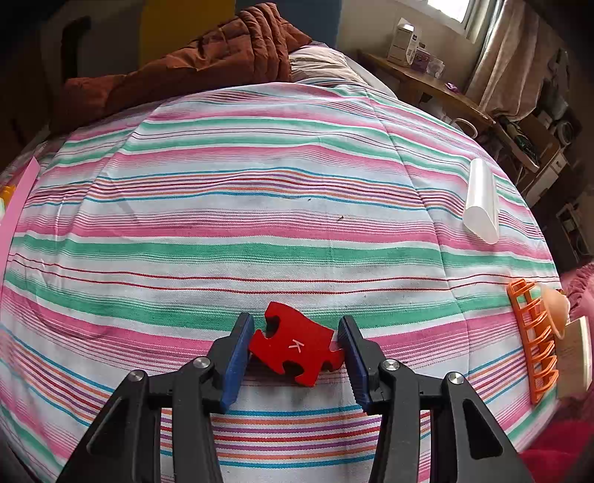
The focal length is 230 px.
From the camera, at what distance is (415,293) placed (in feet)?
0.462

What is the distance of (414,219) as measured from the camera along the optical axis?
0.177 metres

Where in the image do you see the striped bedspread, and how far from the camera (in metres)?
(260, 208), 0.164 metres

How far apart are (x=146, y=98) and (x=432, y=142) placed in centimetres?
45.7

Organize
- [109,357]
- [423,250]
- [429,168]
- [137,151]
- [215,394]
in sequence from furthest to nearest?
[429,168] → [137,151] → [423,250] → [109,357] → [215,394]

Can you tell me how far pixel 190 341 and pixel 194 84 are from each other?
36.2 cm

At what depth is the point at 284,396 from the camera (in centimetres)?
10.3

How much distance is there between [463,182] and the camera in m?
0.223

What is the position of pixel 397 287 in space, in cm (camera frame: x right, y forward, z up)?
(6.8, 14.1, -1.9)

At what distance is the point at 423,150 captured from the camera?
24.8 cm

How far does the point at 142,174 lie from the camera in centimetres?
17.1

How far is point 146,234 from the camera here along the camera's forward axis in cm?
14.2

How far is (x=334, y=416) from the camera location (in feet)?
0.324

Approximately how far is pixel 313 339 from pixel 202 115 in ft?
0.912

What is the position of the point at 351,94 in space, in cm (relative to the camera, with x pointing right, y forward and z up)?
(9.3, 30.0, 27.4)

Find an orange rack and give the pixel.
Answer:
(534, 334)

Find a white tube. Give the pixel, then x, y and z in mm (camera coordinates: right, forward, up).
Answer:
[482, 200], at (197, 174, 62)

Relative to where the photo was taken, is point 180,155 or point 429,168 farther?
point 429,168

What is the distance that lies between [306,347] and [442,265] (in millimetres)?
129

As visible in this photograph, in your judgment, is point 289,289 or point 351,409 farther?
point 289,289
